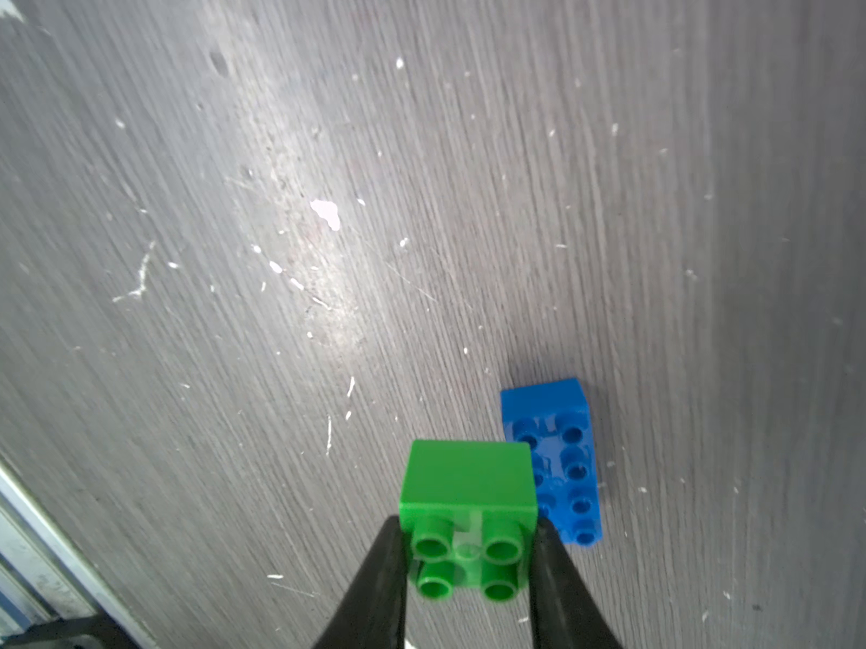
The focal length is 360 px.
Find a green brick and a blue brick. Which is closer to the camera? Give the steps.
Green brick: pixel (469, 488), depth: about 8.7 cm
Blue brick: pixel (545, 411), depth: about 13.5 cm
Depths: 8.7 < 13.5
Closer: green brick
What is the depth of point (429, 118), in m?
0.12
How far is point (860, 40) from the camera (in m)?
0.10
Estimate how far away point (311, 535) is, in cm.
18.5
